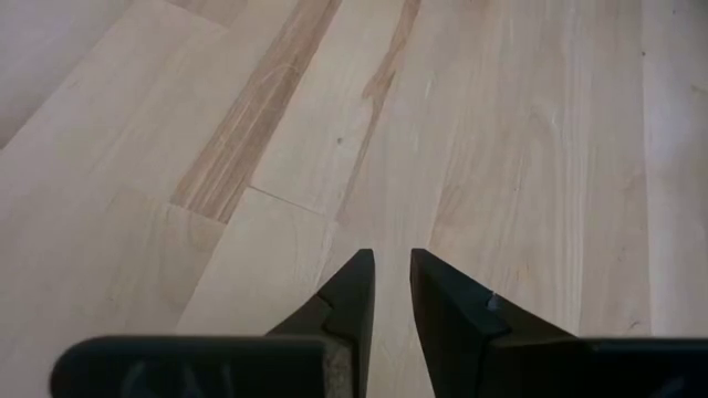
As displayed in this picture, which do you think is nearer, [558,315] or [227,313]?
[227,313]

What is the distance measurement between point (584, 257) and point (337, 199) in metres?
0.145

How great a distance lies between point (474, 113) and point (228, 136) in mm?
142

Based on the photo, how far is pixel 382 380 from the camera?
0.492 ft

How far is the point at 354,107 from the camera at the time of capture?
0.636ft

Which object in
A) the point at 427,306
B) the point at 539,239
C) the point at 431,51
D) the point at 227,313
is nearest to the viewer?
the point at 427,306

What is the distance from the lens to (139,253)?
0.142 m

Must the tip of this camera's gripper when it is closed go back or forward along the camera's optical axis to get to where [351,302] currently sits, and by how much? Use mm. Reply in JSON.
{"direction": "back", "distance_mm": 39}

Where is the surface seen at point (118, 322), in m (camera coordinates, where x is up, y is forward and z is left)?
(-0.045, 0.132, 0.088)

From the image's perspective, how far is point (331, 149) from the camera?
0.181m

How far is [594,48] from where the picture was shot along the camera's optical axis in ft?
0.894

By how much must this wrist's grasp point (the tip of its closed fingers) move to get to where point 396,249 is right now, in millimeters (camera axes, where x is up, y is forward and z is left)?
(-5, 63, -9)

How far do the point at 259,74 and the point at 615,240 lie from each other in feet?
0.739

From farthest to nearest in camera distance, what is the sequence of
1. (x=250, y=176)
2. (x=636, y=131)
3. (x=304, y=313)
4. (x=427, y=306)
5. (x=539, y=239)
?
(x=636, y=131), (x=539, y=239), (x=250, y=176), (x=427, y=306), (x=304, y=313)

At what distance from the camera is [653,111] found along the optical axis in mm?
265

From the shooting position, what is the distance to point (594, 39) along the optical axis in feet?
0.907

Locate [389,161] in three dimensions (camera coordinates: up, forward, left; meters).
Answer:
(0.020, 0.188, -0.018)

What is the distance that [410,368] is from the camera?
6.09 inches

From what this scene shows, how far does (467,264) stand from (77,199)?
175 mm

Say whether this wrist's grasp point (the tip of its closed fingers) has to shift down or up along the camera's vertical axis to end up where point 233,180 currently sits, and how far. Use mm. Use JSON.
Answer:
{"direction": "up", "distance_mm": 28}

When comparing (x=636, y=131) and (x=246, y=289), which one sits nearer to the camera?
(x=246, y=289)

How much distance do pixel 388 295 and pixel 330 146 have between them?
78 mm

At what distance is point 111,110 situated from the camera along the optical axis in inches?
6.25

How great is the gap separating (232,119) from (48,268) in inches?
3.70

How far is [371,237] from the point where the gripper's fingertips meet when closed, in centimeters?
6.2

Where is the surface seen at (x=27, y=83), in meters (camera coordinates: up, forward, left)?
(0.051, 0.153, 0.142)

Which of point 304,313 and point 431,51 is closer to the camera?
point 304,313
